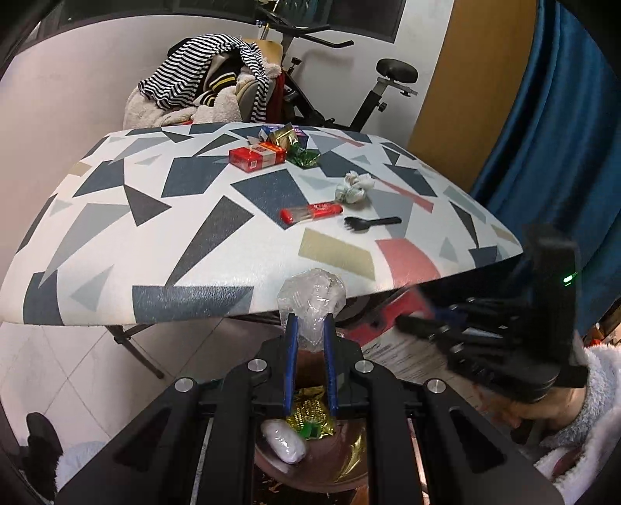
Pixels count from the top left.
(1) i need the depth for the gold-and-green foil wrapper at [311, 416]
Solution: Somewhere near 0.434 metres.
(2) I'd like to know which is nearer the camera: the white wad at [283, 447] or the point at [126, 370].
Solution: The white wad at [283, 447] is nearer the lens.
(3) Tell me which of the brown bin at [342, 462] and the point at [489, 168] sits nearer to the lens.
Solution: Pretty sure it's the brown bin at [342, 462].
(4) how far away is the point at [255, 102] from the brown bin at [342, 462]
Solution: Straight line: 1.060 metres.
(5) Estimate the distance that separates the white wad at [283, 447] and the gold-and-green foil wrapper at [311, 416].
Solution: approx 0.105 metres
(6) Estimate the real-world distance between the point at [169, 225] and the point at [489, 168].
Solution: Around 0.906 metres, point to point.
(7) Compute the depth of the point at [169, 225] in camera coordinates.
Solution: 0.246 metres or so.
(8) Find the depth of the point at [218, 84].
Solution: I'd estimate 0.651 metres.
